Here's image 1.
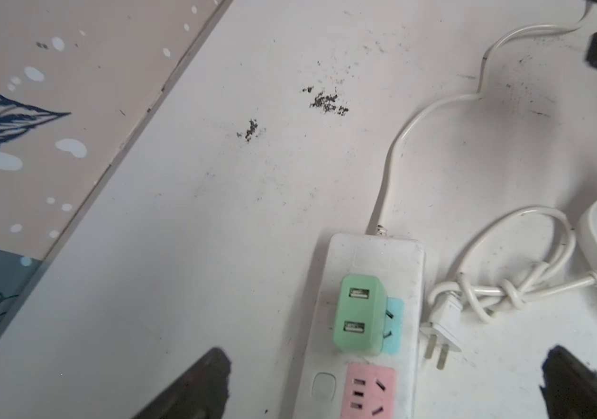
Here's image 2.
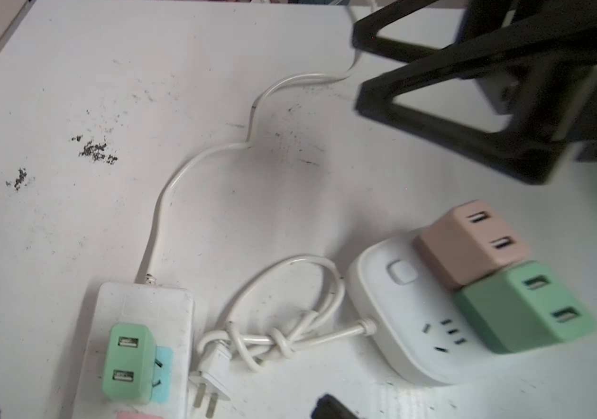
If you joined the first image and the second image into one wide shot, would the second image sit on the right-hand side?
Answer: yes
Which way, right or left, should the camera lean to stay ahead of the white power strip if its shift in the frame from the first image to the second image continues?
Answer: left
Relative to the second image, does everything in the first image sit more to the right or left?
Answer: right
